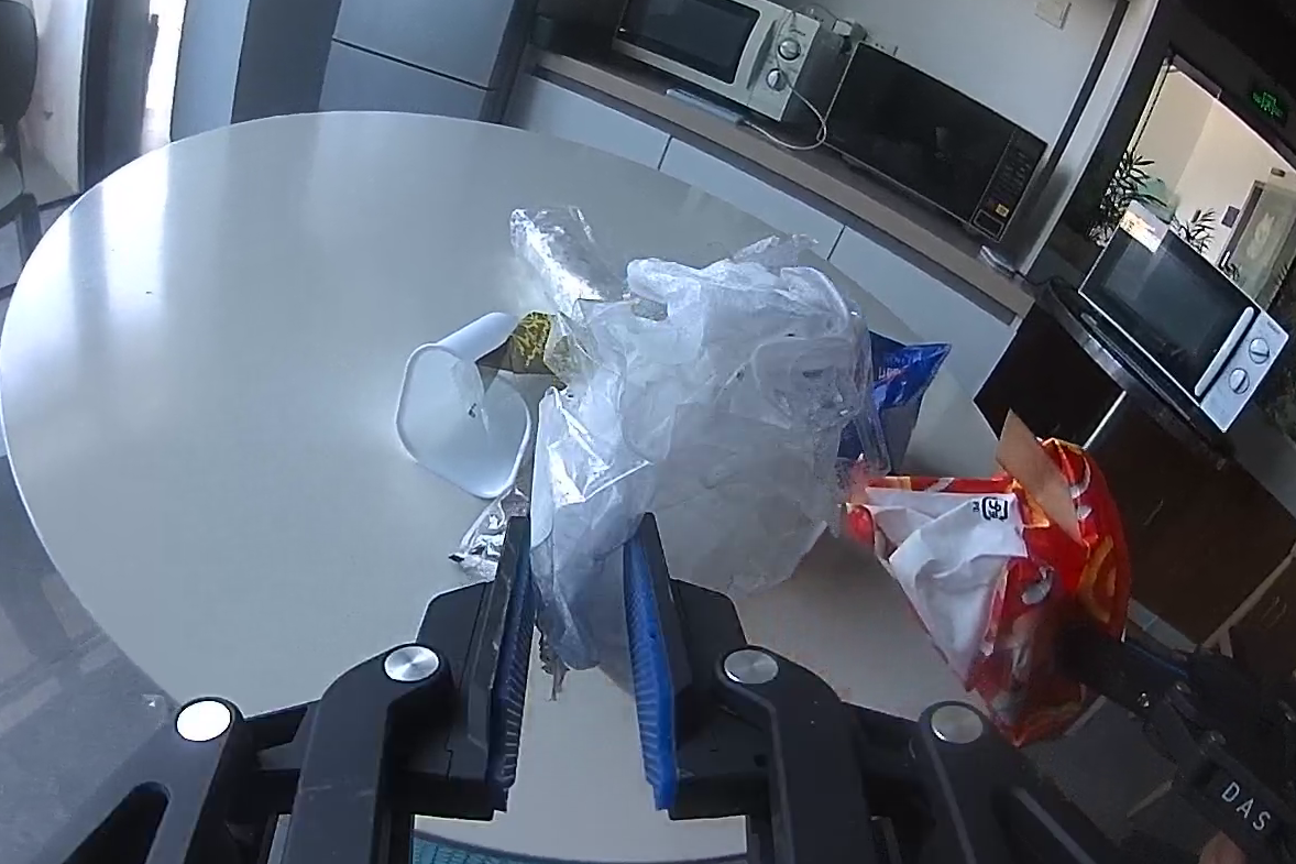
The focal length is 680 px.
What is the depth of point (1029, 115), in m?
1.22
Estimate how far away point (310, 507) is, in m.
0.25
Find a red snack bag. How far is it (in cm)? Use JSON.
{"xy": [999, 560], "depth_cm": 14.7}
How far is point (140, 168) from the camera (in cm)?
42.6
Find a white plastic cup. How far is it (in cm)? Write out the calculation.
Location: (468, 430)
Edge pixels: (451, 334), (473, 494)
Size in the image = sqrt((473 - 451)^2 + (494 - 334)^2) = 162 px
Real size: about 6.7 cm
Depth = focal length * real size / size in the image = 680 * 6.7 / 162 = 28.1 cm
